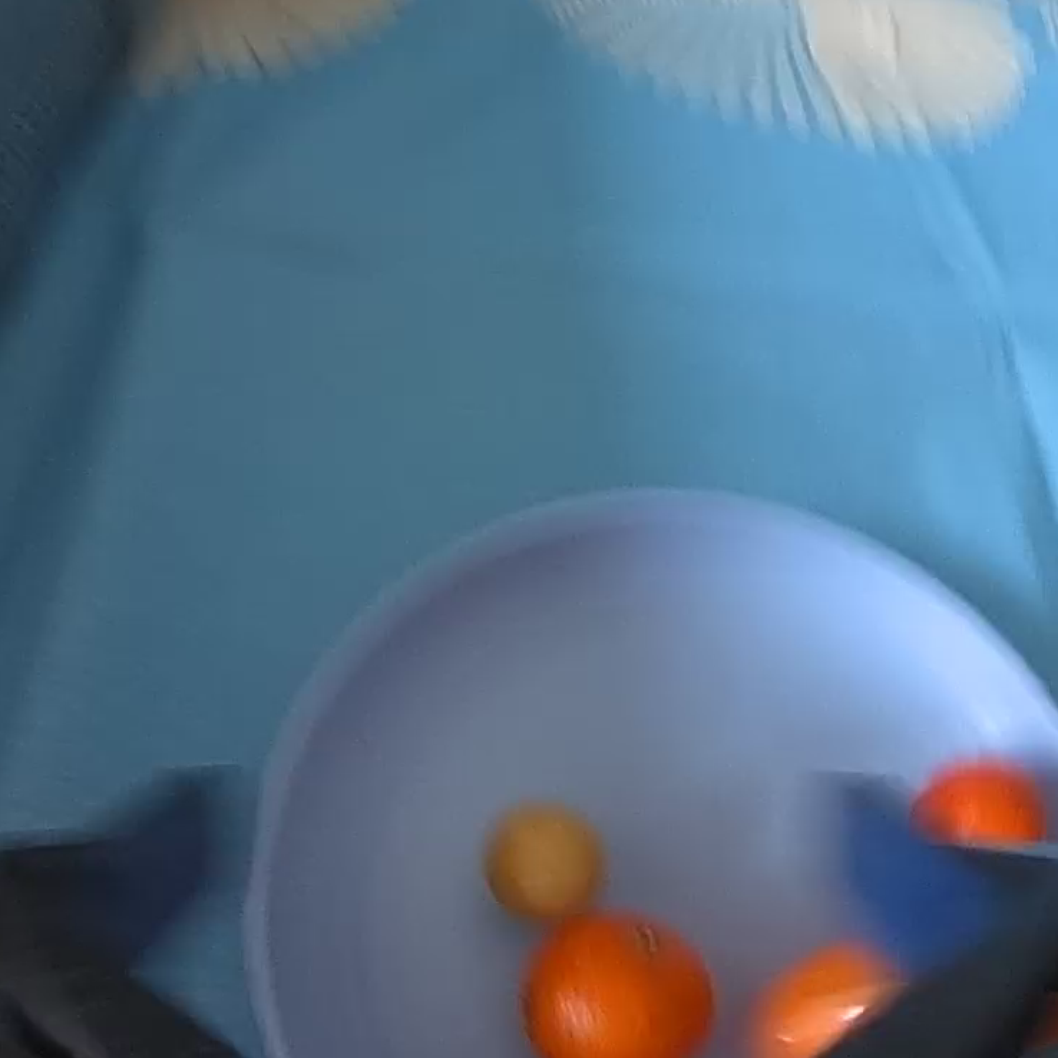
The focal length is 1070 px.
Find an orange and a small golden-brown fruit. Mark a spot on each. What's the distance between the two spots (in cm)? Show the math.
Orange: at (615, 997), depth ≈ 18.6 cm
Small golden-brown fruit: at (545, 860), depth ≈ 21.9 cm
Offset in the image plane ≈ 2.1 cm
Depth offset = 21.9 − 18.6 = 3.3 cm
Distance = √(offset in the image plane² + depth offset²) = √(2.1² + 3.3²) = 3.9 cm
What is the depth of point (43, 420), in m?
0.276
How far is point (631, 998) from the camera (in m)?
0.186
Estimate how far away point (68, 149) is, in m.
0.343
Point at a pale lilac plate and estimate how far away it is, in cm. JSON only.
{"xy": [650, 604], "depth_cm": 25.9}
